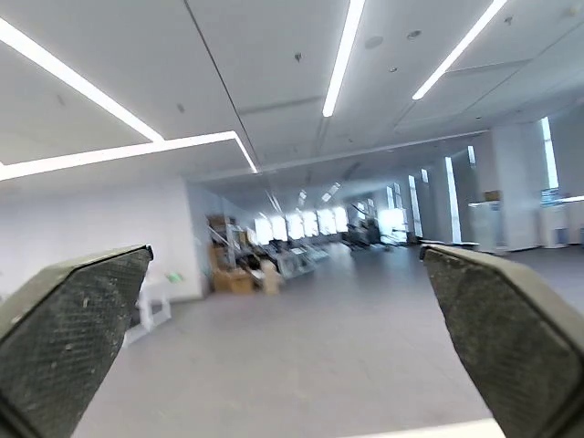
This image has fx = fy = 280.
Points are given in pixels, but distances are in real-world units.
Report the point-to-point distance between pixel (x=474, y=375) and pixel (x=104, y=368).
10.7 centimetres.
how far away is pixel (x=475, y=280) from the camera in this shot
6.9 centimetres.
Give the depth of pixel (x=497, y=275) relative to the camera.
6.3 centimetres.
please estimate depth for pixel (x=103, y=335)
7.5 centimetres.
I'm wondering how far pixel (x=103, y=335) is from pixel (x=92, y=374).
1.0 centimetres.
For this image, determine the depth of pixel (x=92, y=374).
7.3 centimetres.
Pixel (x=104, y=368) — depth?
8.1 centimetres.
